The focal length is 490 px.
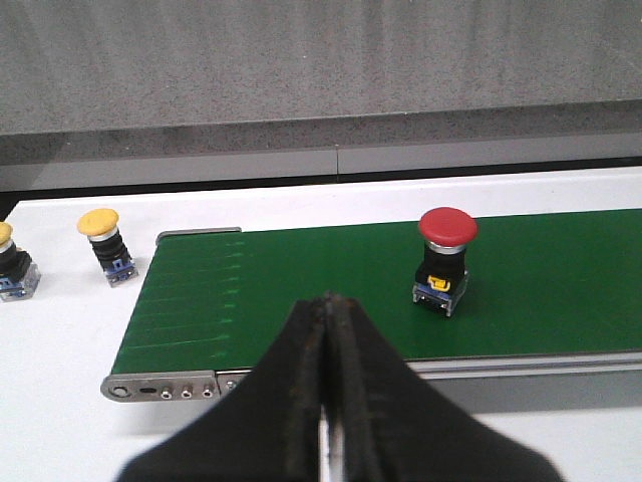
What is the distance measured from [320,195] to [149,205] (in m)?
0.213

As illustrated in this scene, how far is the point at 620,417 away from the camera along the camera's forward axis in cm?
36.8

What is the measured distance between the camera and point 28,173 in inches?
24.42

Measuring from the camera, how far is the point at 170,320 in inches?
14.97

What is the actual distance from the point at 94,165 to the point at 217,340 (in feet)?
1.174

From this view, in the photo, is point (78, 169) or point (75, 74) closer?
point (78, 169)

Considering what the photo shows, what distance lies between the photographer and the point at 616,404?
0.377m

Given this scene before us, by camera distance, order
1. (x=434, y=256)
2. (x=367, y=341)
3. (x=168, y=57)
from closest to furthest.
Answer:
(x=367, y=341) → (x=434, y=256) → (x=168, y=57)

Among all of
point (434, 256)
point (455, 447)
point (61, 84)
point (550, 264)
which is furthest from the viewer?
point (61, 84)

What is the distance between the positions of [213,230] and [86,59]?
459mm

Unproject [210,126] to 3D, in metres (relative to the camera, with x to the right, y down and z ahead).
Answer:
(-0.130, -0.108, 0.573)

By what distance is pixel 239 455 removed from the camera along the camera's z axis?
61 millimetres

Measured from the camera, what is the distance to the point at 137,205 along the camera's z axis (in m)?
0.617

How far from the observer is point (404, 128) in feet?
1.896

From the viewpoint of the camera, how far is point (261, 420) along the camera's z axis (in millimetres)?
69

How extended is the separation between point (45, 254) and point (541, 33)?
71.9 cm

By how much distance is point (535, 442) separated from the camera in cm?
35.9

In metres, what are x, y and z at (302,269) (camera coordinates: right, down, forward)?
(-0.016, 0.043, 0.415)

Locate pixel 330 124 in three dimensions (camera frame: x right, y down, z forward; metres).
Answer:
(0.010, -0.110, 0.573)

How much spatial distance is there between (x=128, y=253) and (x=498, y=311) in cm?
36.1

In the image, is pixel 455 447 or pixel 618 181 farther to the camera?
pixel 618 181

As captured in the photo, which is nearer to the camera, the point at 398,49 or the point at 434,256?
the point at 434,256

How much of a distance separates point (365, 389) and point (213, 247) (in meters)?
0.381
